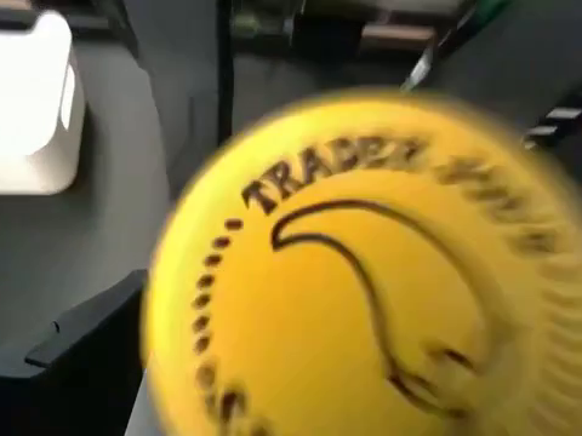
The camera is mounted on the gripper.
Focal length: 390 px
Input: Measure how far the yellow lid is from the gripper's fingertips.
A. 14 centimeters
B. 7 centimeters
Output: B
